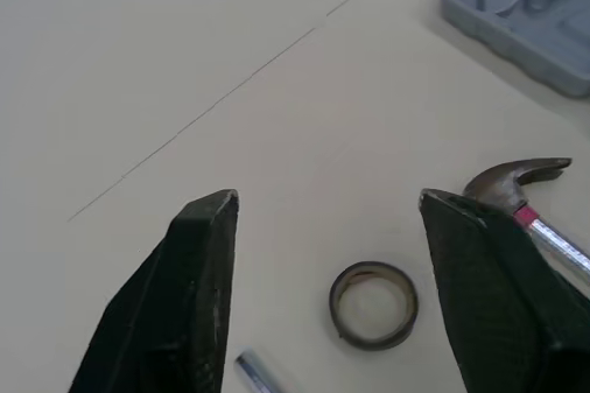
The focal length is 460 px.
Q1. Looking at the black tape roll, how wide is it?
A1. ~4.1 cm

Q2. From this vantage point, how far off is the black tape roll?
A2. ~22.9 cm

